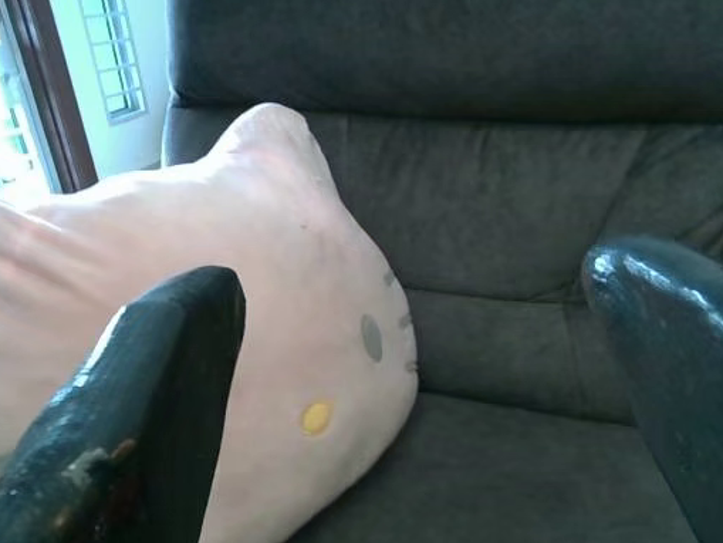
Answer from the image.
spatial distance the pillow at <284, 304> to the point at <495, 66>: 14 inches
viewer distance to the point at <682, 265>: 3 inches
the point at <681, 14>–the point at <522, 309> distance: 12 inches
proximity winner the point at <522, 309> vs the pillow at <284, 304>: The pillow at <284, 304>
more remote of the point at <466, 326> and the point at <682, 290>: The point at <466, 326>
